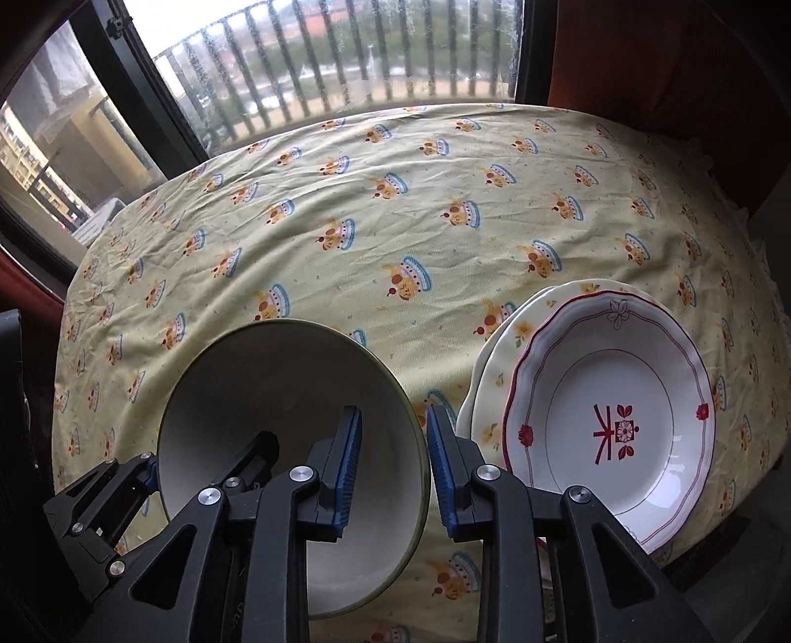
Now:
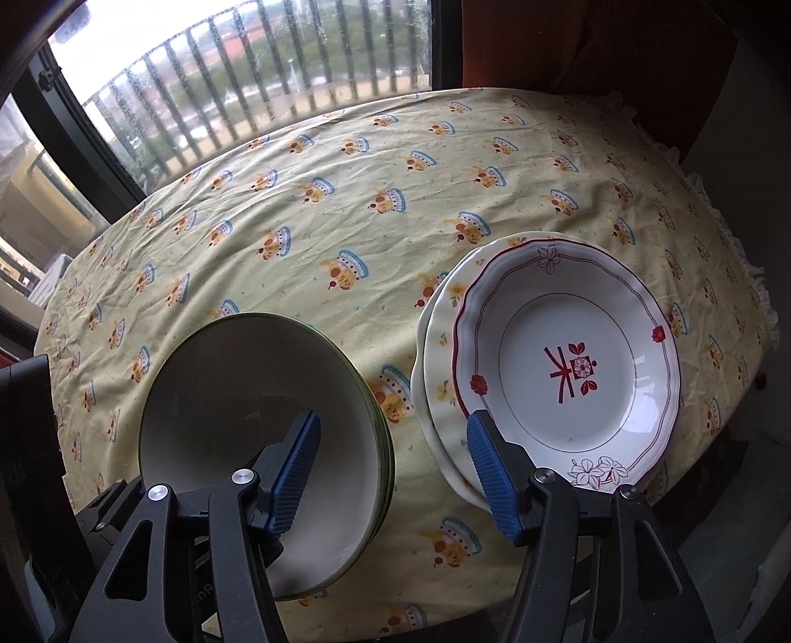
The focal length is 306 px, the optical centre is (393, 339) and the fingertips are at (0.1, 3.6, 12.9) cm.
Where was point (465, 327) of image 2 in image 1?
[525, 372]
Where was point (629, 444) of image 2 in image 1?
[648, 517]
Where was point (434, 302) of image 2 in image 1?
[497, 338]
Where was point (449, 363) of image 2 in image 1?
[502, 407]
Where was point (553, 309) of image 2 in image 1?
[611, 365]
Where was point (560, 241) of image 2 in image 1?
[632, 297]
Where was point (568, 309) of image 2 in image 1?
[625, 368]
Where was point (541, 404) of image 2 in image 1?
[578, 462]
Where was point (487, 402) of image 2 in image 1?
[530, 454]
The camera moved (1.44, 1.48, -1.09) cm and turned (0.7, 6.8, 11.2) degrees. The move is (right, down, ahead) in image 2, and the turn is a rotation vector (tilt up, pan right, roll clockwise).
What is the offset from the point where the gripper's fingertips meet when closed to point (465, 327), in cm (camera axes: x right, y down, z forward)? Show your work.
Same point in image 1: (525, 372)
Lens distortion: small
With the camera's turn undone = (525, 372) rotated by (-0.7, -6.8, -11.2) degrees = (488, 353)
Shift in y = 353 − 327 = 26 px
Pixels from centre = 353 − 339 = 14 px
Depth = (focal length × move down − pixels from centre × move ahead) / shift = (306 × 1.48 − 14 × (-1.09)) / 26 = (452.88 − (-15.26)) / 26 = 468.14 / 26 = 18.0 cm
Right of the camera = (x − centre x) × depth / focal length = (465 − 393) × 18.0 / 306 = 4.2 cm
Down from the camera = (y − centre y) × depth / focal length = (327 − 339) × 18.0 / 306 = -0.7 cm
From the fingertips = (right, down, depth) − fingertips = (4.2, -0.7, 18.0) − (0.1, 3.6, 12.9) = (4.1, -4.3, 5.1) cm
Between the fingers? no
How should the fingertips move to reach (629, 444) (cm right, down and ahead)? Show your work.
Same point in image 1: (648, 517)
Lens distortion: too large to triangulate
Depth by eye ≈ 15.0 cm
Right of the camera ≈ 15.8 cm
Down from the camera ≈ 7.1 cm
From the fingertips = (right, down, depth) − fingertips = (15.8, 7.1, 15.0) − (0.1, 3.6, 12.9) = (15.7, 3.5, 2.1) cm
Between the fingers? no
